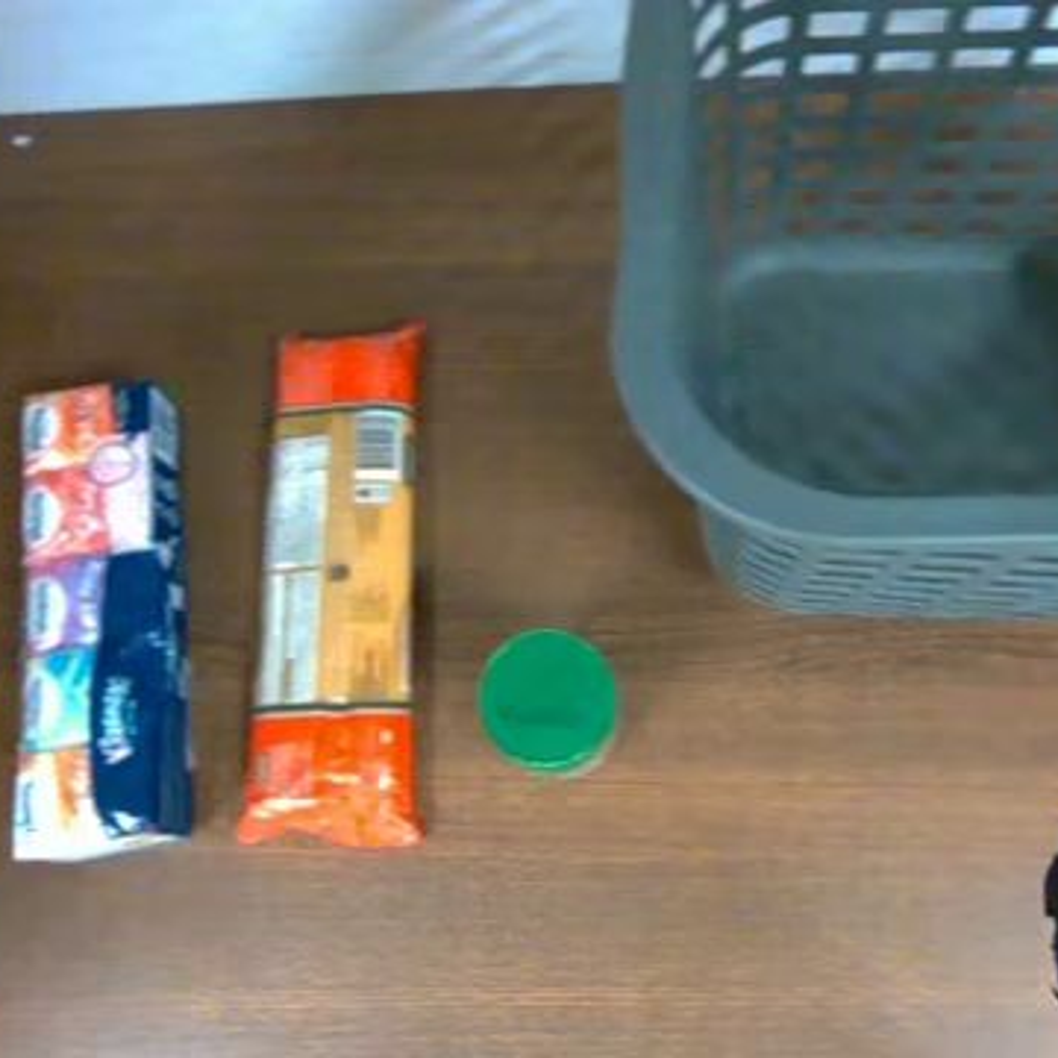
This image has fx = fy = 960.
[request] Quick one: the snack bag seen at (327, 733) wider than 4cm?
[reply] Yep.
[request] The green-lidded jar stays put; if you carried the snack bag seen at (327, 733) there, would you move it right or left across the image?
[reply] Right.
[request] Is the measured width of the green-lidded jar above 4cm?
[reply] Yep.
